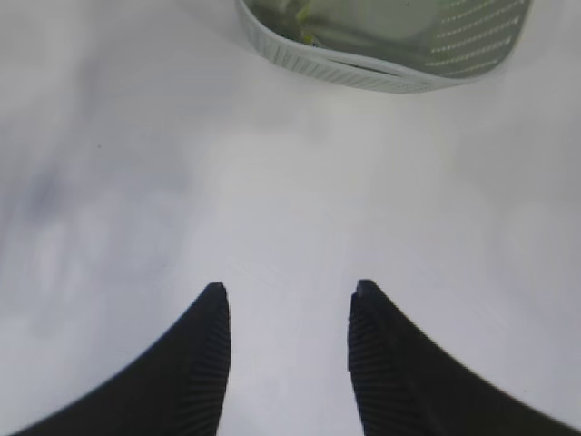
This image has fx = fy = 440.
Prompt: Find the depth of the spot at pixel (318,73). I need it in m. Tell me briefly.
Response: I'd say 0.270 m.

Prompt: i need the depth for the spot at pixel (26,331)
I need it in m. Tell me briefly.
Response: Looks like 0.281 m.

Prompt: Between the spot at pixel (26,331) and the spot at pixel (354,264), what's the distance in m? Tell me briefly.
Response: Just about 0.214 m.

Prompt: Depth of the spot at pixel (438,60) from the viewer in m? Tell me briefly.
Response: I'd say 0.310 m.

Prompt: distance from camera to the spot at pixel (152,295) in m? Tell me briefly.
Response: Maybe 0.291 m.

